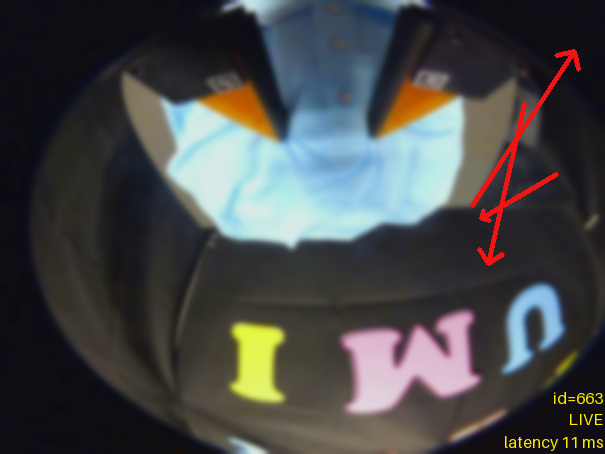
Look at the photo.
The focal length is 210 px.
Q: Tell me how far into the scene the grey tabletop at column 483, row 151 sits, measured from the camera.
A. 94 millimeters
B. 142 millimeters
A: B
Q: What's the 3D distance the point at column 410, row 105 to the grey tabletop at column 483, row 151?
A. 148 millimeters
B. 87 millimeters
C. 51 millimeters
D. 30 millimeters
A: A
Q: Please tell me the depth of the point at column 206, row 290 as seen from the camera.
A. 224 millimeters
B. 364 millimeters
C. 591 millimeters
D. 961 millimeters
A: C
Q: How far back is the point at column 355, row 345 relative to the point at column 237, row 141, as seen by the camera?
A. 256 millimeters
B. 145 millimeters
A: A
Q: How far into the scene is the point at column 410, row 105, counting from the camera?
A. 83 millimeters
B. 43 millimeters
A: A
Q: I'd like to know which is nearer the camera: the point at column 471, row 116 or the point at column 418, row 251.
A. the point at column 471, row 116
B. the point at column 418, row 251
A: A
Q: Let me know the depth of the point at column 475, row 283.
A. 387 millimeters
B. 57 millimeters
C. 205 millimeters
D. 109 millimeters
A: A
